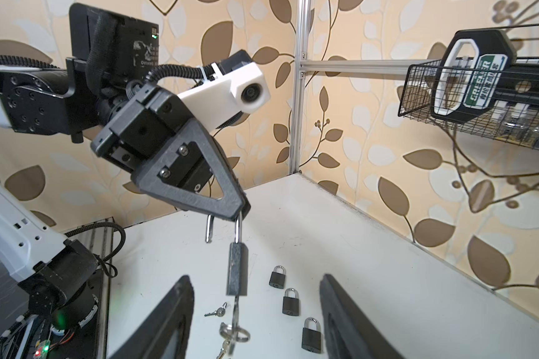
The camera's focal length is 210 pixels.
(1) how far do the fingers have to go forward to get to the key at (219, 312)
[A] 18.7 centimetres
[B] 6.9 centimetres
[C] 4.2 centimetres
[D] 11.4 centimetres
Solution: [A]
(2) Measure the gap from the fingertips to the dark padlock at (278, 277).
[A] 42.2 centimetres
[B] 21.9 centimetres
Solution: [A]
(3) The key at (219, 312) sits on which side of the fingers, left or right?
[A] right
[B] left
Solution: [B]
